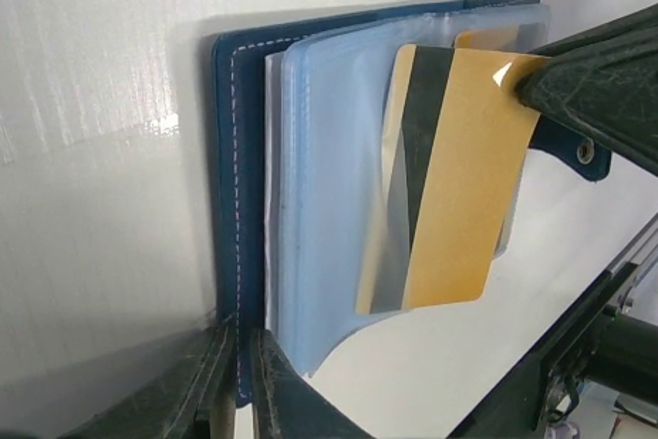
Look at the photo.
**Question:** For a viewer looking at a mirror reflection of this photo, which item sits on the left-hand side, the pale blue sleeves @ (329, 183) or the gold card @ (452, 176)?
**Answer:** The gold card

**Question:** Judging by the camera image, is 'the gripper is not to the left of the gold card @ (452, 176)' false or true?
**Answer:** False

